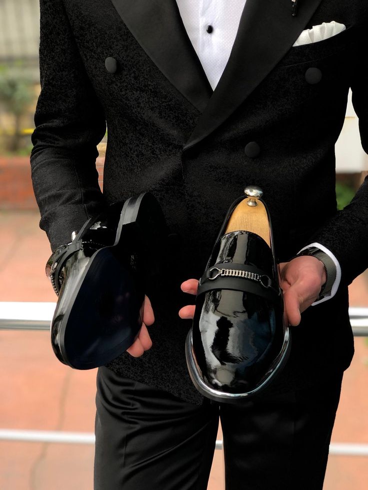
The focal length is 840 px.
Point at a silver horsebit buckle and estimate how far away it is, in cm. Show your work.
Location: (240, 274)
Opposite edges: (208, 270), (271, 280)
Size in pixels = √((271 - 208)² + (280 - 270)²) = 64 px
True size ≈ 7.9 cm
Depth = focal length × true size / size in pixels = 840 × 7.9 / 64 = 103.7 cm
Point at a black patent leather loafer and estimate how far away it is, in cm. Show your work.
Location: (239, 309)
Opposite edges: (230, 402), (250, 186)
Size in pixels = √((250 - 230)² + (402 - 186)²) = 217 px
True size ≈ 26.5 cm
Depth = focal length × true size / size in pixels = 840 × 26.5 / 217 = 102.6 cm
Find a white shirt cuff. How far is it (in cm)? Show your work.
Location: (337, 271)
Opposite edges: (320, 243), (332, 297)
Size in pixels = √((332 - 320)² + (297 - 243)²) = 55 px
True size ≈ 8.0 cm
Depth = focal length × true size / size in pixels = 840 × 8.0 / 55 = 122.2 cm
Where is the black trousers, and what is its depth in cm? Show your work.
Location: (190, 434)
Opposite edges: (96, 438), (328, 438)
Size in pixels = 328 - 96 = 232 px
True size ≈ 37.5 cm
Depth = focal length × true size / size in pixels = 840 × 37.5 / 232 = 135.8 cm
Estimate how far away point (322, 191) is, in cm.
128.5
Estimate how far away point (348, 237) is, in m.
1.223
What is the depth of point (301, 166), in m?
1.244
